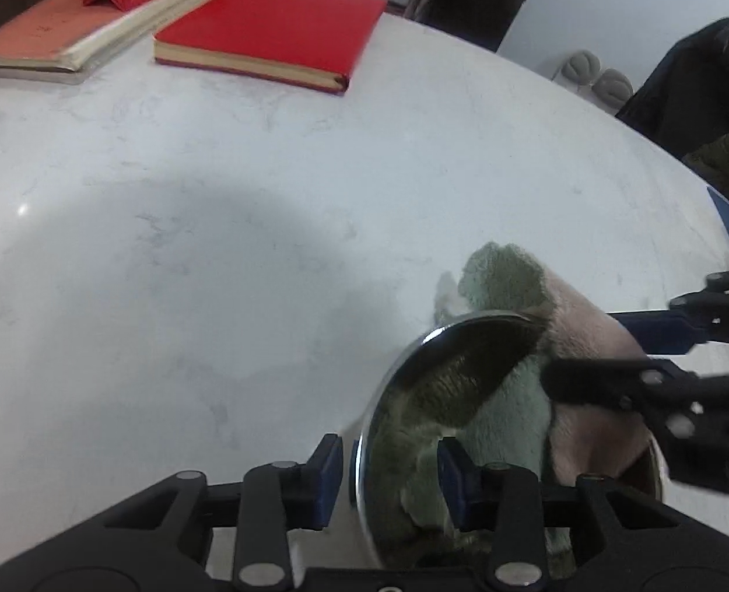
Question: Depth reading at the spot at pixel (409, 118)?
A) 33.2 centimeters
B) 4.1 centimeters
C) 8.2 centimeters
D) 16.5 centimeters
Answer: A

Question: Depth reading at the red book @ (270, 32)?
A) 33.0 centimeters
B) 62.5 centimeters
Answer: A

Question: Depth reading at the white marble table @ (177, 272)?
A) 33.5 centimeters
B) 20.8 centimeters
Answer: B

Question: Depth reading at the spot at pixel (267, 227)?
A) 16.0 centimeters
B) 23.7 centimeters
Answer: B

